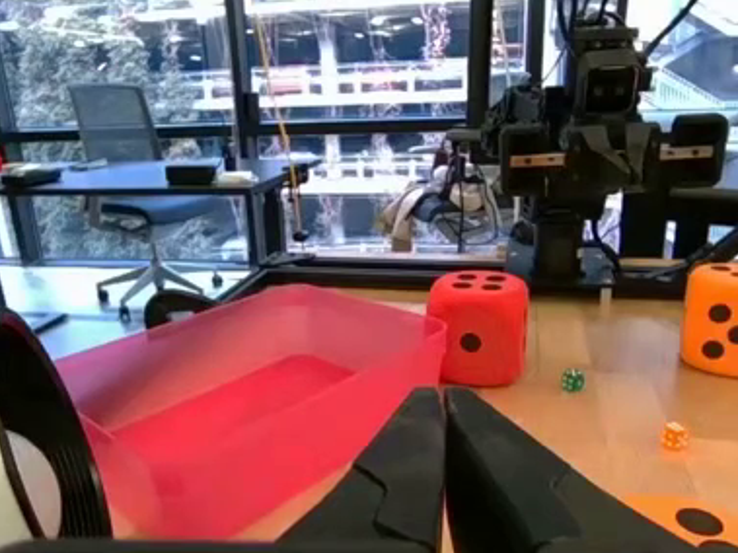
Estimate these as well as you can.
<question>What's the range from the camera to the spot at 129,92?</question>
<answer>3.05 m</answer>
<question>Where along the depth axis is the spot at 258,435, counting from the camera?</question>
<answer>0.38 m</answer>
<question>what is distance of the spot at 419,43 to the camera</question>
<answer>2.90 m</answer>
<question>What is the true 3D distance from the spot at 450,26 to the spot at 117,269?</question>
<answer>1.98 m</answer>
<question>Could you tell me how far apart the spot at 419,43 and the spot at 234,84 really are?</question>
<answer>0.90 m</answer>
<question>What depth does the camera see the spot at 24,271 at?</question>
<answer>3.20 m</answer>
